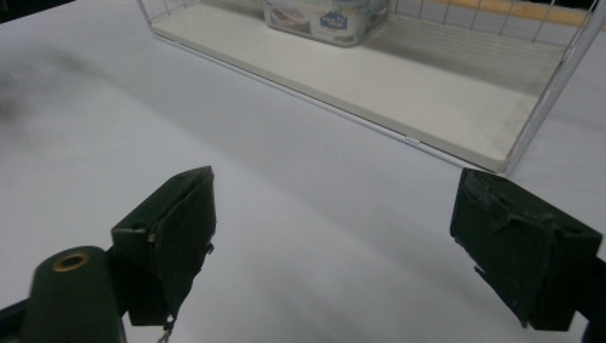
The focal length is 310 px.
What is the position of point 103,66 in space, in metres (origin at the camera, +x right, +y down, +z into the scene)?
(-0.217, -0.114, 0.336)

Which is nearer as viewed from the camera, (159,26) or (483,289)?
(483,289)

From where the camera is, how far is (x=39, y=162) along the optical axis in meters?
0.24

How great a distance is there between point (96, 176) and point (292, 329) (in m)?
0.18

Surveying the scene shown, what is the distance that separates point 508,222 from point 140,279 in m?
0.08

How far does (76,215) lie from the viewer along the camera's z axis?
199 millimetres

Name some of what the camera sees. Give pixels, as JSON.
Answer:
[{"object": "clear plastic lidded container", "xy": [325, 17]}]

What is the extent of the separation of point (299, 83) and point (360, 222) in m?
0.13

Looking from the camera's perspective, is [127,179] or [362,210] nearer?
[362,210]

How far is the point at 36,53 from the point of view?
0.37m

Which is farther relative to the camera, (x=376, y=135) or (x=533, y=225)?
(x=376, y=135)

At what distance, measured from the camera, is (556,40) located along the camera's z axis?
0.909 ft

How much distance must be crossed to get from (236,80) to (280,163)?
122 millimetres

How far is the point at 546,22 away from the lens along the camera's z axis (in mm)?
309

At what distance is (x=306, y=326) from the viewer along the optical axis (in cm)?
14.3

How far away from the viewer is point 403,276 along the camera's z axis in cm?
15.5

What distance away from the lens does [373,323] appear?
141 mm

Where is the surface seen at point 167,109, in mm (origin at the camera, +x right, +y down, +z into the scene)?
(-118, -54, 271)
